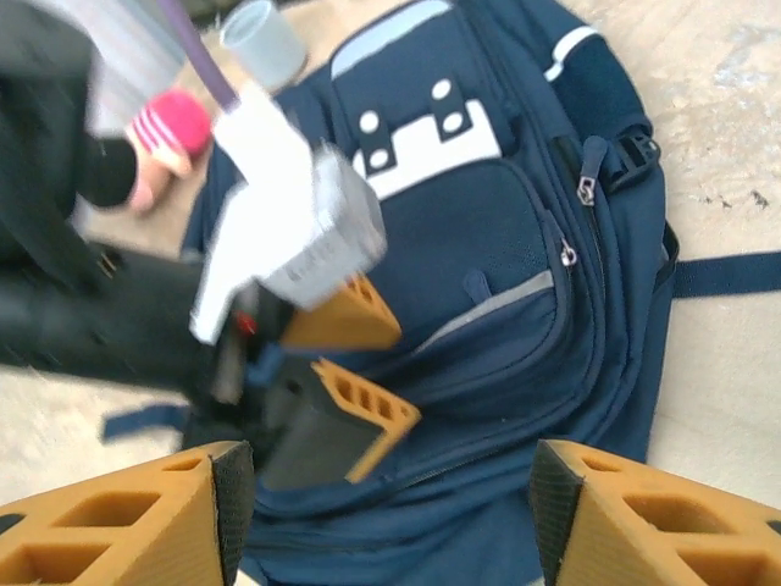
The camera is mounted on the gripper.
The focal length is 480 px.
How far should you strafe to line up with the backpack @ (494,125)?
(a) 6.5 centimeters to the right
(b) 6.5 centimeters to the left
a
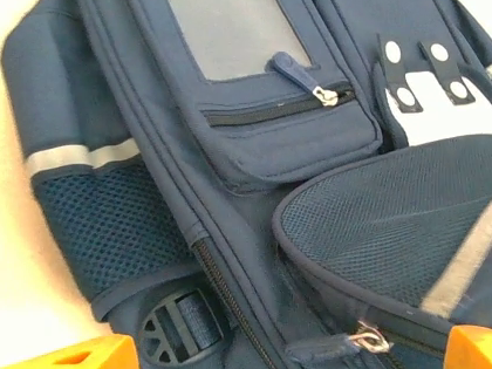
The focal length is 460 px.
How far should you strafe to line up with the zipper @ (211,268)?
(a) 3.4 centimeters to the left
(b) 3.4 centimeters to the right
a
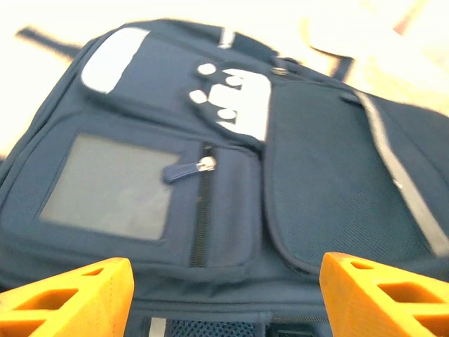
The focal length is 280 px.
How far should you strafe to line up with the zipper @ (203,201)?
1.7 centimeters to the left
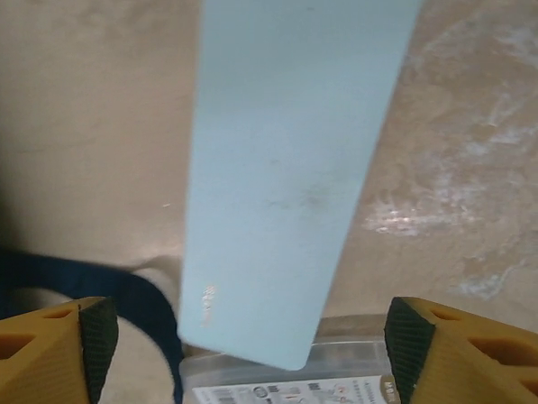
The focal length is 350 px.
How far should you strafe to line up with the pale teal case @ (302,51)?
1.5 centimeters to the right
